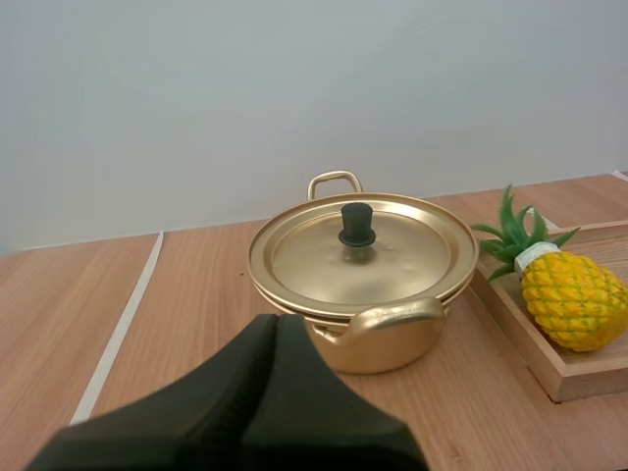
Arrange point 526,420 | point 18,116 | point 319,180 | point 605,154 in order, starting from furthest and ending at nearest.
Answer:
point 605,154 > point 18,116 > point 319,180 > point 526,420

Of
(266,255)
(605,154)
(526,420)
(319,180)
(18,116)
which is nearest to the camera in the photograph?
(526,420)

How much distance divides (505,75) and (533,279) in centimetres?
28.6

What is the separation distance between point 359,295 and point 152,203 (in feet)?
1.115

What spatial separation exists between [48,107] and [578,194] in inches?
24.77

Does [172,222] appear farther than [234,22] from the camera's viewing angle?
Yes

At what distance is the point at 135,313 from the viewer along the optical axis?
0.358 m

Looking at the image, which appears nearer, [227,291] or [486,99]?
[227,291]

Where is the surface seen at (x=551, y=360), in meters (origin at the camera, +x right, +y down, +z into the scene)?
(0.147, 0.081, 0.241)

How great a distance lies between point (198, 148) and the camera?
0.445 m

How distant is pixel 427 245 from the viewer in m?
0.285

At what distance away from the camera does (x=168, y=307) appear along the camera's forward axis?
1.185 feet

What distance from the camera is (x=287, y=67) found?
0.410 m

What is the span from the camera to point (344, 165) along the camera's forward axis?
1.564 ft

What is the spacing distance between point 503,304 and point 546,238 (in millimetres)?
62

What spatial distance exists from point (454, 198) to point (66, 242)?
0.509 m

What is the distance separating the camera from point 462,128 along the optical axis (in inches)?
18.44

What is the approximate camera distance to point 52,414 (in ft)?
0.884

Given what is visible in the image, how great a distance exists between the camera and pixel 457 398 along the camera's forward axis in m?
0.251

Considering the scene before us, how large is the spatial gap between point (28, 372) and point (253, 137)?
30.8cm

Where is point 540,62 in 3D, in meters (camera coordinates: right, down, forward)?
(0.255, -0.200, 0.438)

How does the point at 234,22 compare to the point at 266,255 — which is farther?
the point at 234,22

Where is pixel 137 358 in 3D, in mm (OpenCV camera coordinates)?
(-149, 101, 308)
